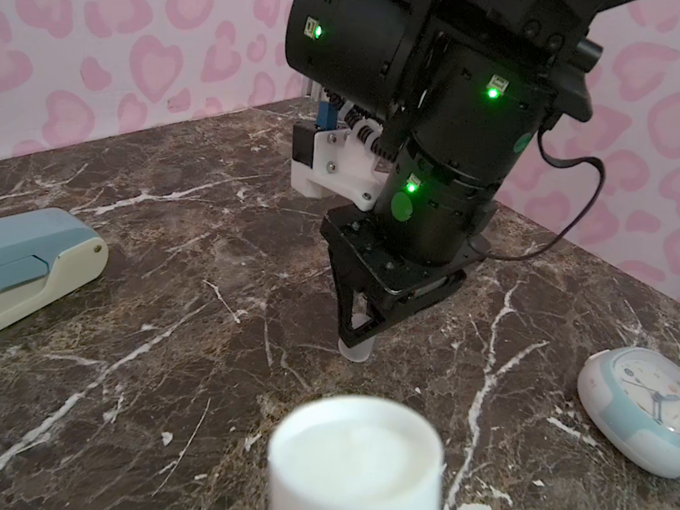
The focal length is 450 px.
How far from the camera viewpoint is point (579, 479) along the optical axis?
31.3 cm

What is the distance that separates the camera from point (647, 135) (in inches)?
21.67

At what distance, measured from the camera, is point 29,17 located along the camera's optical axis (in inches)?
18.09

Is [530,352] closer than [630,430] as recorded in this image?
No

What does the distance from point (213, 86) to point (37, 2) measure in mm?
232

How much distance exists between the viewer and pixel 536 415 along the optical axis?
349 millimetres

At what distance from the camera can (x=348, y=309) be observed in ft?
1.038

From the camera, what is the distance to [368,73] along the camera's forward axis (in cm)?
21.2

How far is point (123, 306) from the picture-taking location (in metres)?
0.350

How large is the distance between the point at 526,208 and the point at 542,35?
0.540 meters

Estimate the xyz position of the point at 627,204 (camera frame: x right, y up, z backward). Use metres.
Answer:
(0.378, 0.061, -0.586)

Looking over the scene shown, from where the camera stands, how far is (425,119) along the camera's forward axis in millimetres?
217

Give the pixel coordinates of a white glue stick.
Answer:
(354, 471)

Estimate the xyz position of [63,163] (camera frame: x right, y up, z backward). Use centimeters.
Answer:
(-28.5, 8.8, -47.5)

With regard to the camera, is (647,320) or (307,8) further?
(647,320)

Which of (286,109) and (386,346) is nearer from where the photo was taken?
(386,346)

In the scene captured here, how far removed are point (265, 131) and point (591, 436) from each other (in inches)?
20.09

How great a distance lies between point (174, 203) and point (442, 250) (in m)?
0.313
